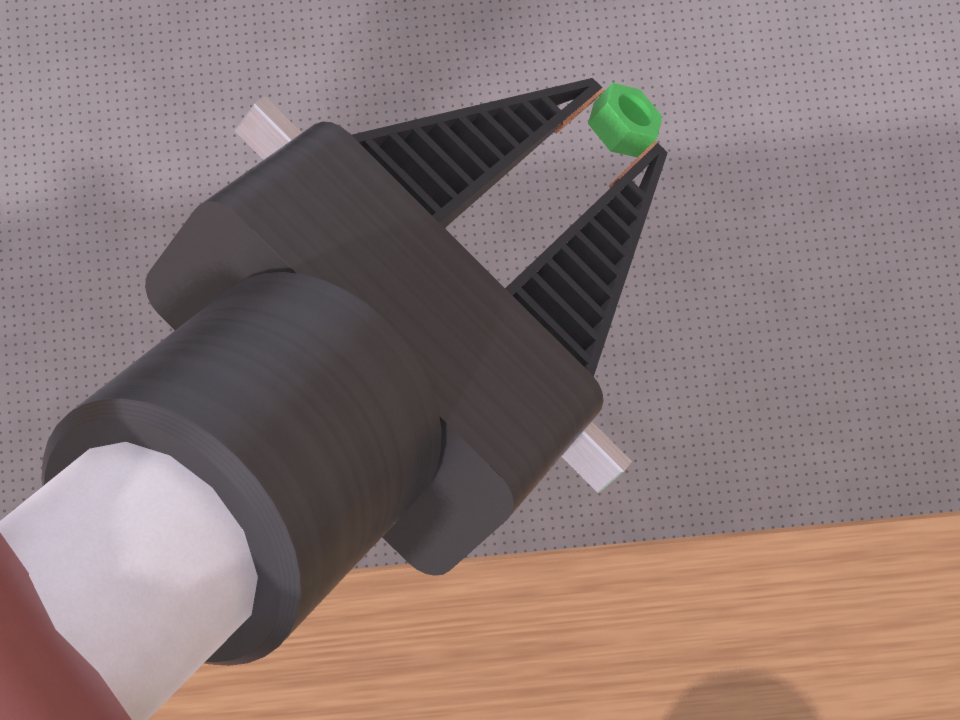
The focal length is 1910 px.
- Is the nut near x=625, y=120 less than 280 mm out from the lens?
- No.
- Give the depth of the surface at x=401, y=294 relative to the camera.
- 455 mm.
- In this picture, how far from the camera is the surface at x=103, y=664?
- 354 mm.
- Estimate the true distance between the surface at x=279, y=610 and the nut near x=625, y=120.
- 235 mm.
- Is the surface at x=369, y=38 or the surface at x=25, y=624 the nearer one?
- The surface at x=25, y=624.
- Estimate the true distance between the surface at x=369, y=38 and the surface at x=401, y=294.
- 1347 mm.
